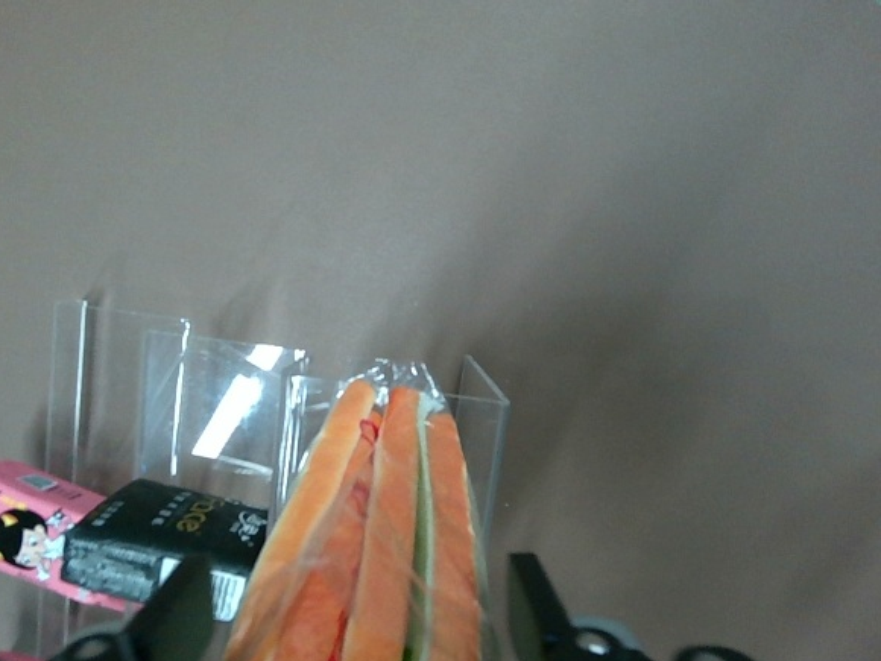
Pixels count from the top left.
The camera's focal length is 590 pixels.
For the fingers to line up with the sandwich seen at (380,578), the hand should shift 0.5 centimetres to the right.
